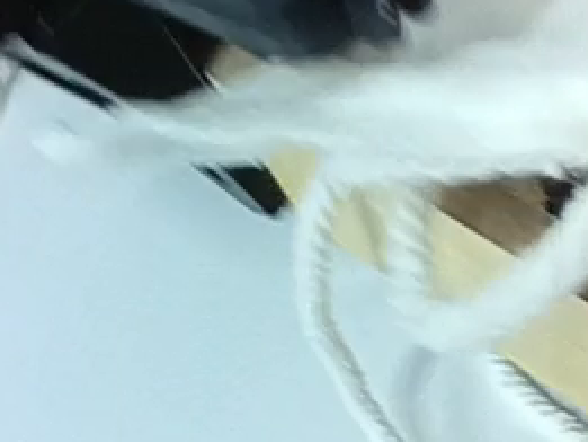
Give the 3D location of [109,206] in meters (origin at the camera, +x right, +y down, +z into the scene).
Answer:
(-0.068, -0.006, 0.280)

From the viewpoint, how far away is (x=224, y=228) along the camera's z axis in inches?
10.15

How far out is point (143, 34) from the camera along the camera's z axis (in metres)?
0.144

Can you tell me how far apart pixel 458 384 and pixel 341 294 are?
4.6 centimetres

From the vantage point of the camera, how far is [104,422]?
0.233 m

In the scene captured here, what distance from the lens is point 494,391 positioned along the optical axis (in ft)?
0.661

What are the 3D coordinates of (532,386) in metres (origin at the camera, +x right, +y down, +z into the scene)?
(0.065, 0.044, 0.199)

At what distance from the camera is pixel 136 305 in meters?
0.252

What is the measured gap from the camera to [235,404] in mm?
223

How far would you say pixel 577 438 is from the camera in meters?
0.187

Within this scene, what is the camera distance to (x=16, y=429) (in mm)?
242

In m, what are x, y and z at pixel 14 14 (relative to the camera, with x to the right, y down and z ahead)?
(-0.049, -0.036, 0.127)

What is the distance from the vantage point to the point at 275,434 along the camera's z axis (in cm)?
21.4
